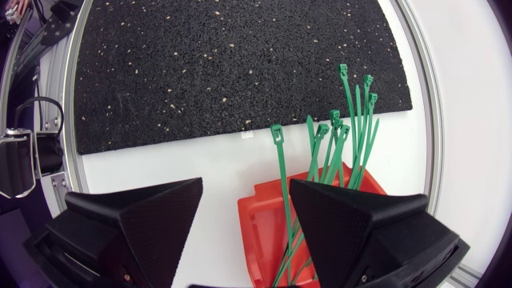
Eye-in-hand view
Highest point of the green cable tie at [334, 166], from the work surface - 89 millimetres
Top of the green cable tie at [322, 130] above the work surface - 100 millimetres
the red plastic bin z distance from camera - 225 millimetres
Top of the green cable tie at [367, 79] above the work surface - 91 millimetres
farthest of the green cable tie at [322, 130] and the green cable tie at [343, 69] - the green cable tie at [343, 69]
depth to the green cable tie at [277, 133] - 133 millimetres
